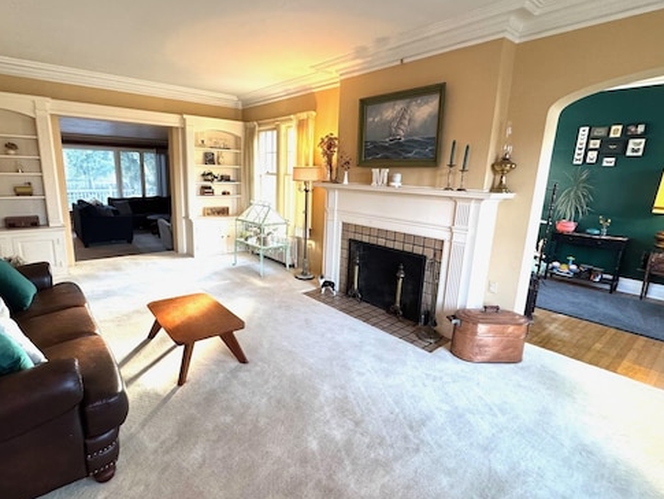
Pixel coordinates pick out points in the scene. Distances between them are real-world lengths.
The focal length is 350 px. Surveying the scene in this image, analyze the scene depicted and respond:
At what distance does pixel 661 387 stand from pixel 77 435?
367cm

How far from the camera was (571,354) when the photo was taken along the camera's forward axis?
3.11 meters

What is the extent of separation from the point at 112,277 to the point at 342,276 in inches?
118

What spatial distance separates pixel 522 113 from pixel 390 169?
1.19 metres

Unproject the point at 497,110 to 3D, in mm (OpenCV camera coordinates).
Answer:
(1293, -1100, 2898)

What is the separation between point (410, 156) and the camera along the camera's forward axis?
341 centimetres

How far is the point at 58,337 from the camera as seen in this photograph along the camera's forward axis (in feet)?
6.27

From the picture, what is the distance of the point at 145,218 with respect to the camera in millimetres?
8167

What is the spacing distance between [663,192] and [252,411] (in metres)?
5.08

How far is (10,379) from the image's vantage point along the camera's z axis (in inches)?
50.2

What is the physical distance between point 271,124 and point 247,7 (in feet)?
8.74

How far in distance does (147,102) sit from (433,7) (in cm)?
413

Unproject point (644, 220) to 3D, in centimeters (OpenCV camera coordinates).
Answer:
(391, -37, 478)

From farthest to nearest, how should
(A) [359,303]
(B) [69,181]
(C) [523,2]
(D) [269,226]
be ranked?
1. (B) [69,181]
2. (D) [269,226]
3. (A) [359,303]
4. (C) [523,2]

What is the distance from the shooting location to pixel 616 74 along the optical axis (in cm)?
254

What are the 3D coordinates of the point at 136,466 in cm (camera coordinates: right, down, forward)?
(-97, 106, 164)

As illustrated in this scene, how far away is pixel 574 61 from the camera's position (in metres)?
2.69

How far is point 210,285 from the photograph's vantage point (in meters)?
4.24

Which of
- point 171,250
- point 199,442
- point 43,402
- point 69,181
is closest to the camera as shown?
point 43,402

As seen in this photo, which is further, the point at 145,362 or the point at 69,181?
the point at 69,181

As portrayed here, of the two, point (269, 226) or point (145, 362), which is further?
point (269, 226)

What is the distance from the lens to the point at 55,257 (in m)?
4.34

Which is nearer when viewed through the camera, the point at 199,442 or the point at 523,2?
the point at 199,442
